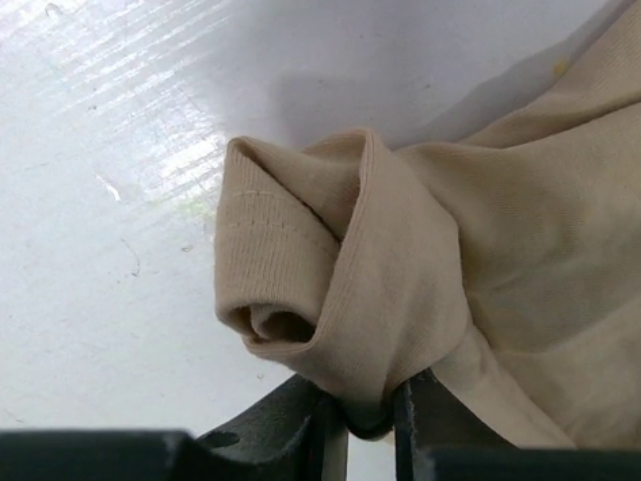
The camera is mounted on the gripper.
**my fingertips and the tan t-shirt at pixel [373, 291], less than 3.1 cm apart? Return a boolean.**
False

